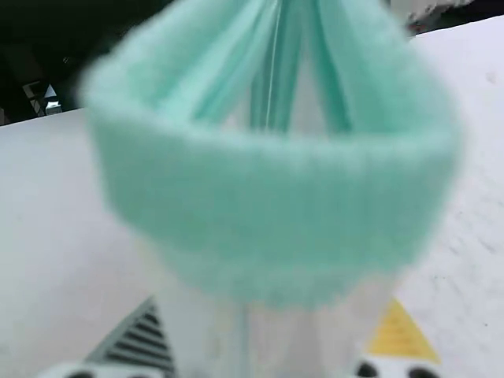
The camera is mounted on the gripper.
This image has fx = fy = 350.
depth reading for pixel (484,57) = 0.487 metres
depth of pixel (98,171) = 0.290 metres
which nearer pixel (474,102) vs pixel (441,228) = pixel (441,228)
